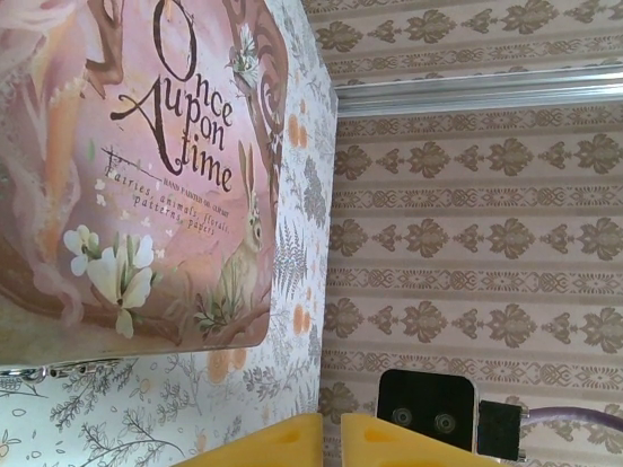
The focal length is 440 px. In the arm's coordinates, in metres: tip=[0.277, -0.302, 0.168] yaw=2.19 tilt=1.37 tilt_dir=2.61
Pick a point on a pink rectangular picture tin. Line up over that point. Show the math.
Pink rectangular picture tin: pixel (121, 123)
Going straight down, the gripper lands at: (63, 410)
Offset right in the image ≈ 0.022 m
Offset up in the image ≈ 0.078 m
Image right, in the arm's axes = (cos(yaw), sin(yaw)) = (cos(2.19), sin(2.19)) = (-0.580, 0.814)
Image up, in the arm's axes = (-sin(yaw), cos(yaw)) = (-0.814, -0.580)
Move = offset right × image right + offset up × image up = 0.022 × (-0.580, 0.814) + 0.078 × (-0.814, -0.580) = (-0.076, -0.027) m
Goal = tip + move = (0.277, -0.302) + (-0.076, -0.027) = (0.201, -0.329) m
Distance to move = √((-0.076)² + (-0.027)²) = 0.081 m
Lined up before the move (within 0.02 m)? 0.081 ≥ 0.02, so no
